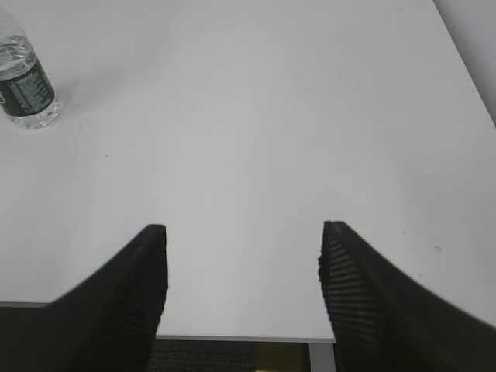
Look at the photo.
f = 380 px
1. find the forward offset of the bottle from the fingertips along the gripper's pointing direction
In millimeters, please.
307
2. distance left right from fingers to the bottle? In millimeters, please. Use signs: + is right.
-223
